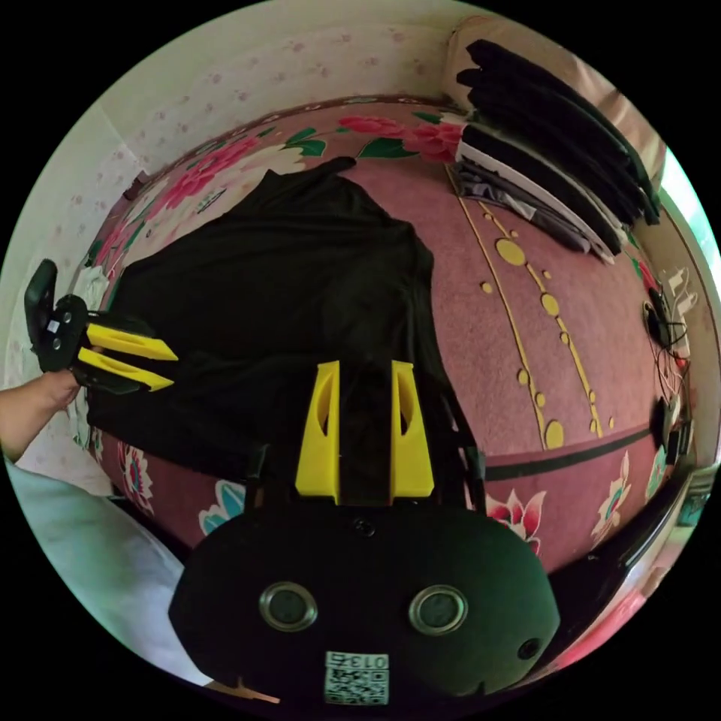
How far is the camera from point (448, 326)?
0.196m

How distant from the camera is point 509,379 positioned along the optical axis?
17.7cm

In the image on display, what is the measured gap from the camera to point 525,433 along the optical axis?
0.163m

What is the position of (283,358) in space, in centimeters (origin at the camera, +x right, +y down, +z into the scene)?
(-7.7, -0.7, 19.5)

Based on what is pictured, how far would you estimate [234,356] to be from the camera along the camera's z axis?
7.96 inches

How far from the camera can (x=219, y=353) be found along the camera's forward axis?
0.206m

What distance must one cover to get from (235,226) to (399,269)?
28.2 cm

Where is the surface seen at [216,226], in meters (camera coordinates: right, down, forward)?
(-0.259, -0.247, 0.271)

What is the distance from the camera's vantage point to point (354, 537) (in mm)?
41

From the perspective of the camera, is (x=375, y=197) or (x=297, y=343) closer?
(x=297, y=343)

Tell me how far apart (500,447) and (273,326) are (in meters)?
0.256

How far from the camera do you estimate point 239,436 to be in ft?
0.592

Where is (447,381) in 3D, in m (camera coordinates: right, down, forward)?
(0.079, 0.015, 0.184)

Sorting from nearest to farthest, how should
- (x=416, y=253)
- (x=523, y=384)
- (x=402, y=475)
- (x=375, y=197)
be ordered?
(x=402, y=475) < (x=523, y=384) < (x=416, y=253) < (x=375, y=197)

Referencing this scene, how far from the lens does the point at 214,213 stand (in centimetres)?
30.6

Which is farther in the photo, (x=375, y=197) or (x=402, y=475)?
(x=375, y=197)

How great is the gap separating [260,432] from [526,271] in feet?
1.184

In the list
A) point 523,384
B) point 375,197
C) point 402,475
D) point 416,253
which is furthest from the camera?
point 375,197

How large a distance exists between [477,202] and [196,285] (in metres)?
0.452

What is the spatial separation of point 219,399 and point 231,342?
0.063 meters

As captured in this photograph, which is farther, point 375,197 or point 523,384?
point 375,197

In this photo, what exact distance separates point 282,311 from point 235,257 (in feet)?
0.456

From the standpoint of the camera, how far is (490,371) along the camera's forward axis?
0.181m
